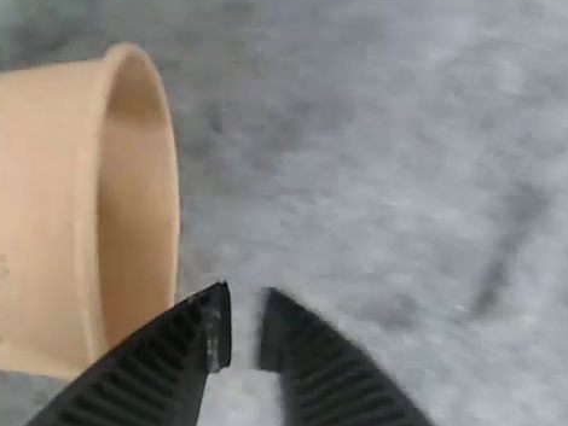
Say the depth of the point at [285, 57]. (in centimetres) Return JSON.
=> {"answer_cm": 16.2}
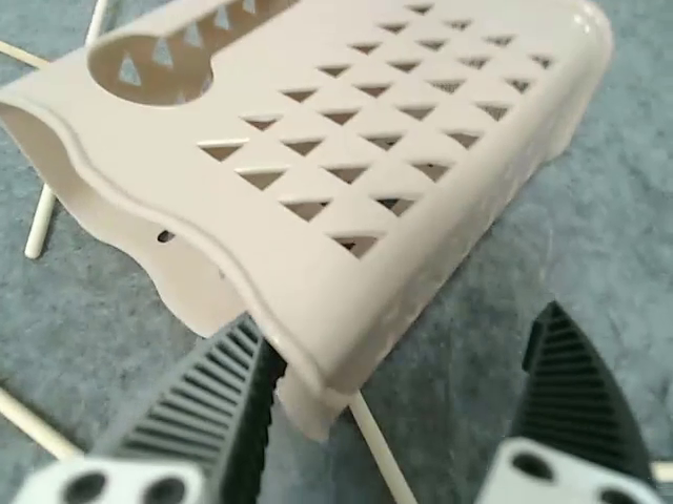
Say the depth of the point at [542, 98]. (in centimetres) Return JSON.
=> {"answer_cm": 15.3}
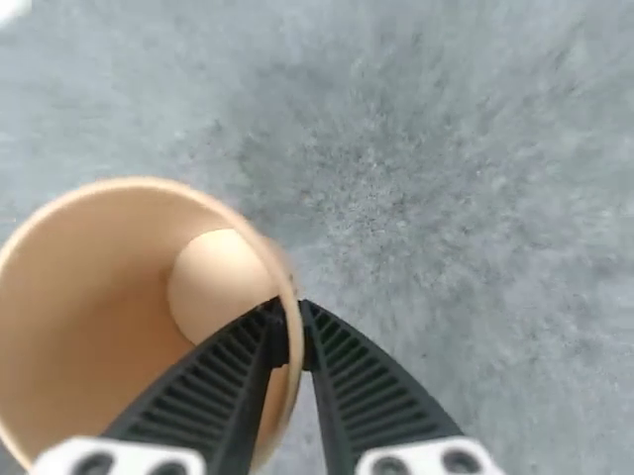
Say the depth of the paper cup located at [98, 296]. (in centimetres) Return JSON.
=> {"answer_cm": 16.6}
